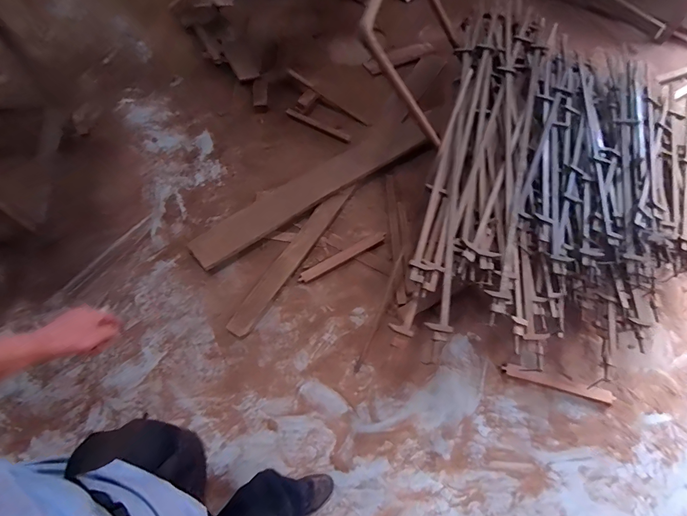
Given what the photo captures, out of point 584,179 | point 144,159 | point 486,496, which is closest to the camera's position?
point 486,496

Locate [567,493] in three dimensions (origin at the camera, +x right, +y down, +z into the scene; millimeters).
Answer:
(756, 795, 1181)

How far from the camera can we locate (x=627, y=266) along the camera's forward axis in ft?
3.946

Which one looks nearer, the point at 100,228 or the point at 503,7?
the point at 100,228

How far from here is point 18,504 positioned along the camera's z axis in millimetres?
213

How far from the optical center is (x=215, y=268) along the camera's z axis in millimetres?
1402

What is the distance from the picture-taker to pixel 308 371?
128.7 cm

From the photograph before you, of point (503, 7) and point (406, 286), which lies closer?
point (406, 286)

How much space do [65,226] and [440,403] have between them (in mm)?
1603

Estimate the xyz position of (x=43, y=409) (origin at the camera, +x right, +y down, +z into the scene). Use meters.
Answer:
(-0.963, 0.488, 1.117)

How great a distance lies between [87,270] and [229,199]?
600mm

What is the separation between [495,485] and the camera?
1168mm

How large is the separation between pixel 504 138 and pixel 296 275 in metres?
0.992

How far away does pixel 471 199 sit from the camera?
1262mm

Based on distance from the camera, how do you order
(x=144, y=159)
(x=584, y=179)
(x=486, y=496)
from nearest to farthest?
(x=486, y=496) < (x=584, y=179) < (x=144, y=159)

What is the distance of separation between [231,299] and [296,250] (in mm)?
323

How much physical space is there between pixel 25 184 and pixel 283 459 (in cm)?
135.9

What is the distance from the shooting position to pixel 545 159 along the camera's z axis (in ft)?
4.447

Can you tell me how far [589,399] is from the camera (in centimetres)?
127.8

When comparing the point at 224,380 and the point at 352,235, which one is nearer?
the point at 224,380

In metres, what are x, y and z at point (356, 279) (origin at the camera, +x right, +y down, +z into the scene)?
(0.056, 0.089, 1.479)

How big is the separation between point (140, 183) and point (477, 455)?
1.711m

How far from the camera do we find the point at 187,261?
4.591ft
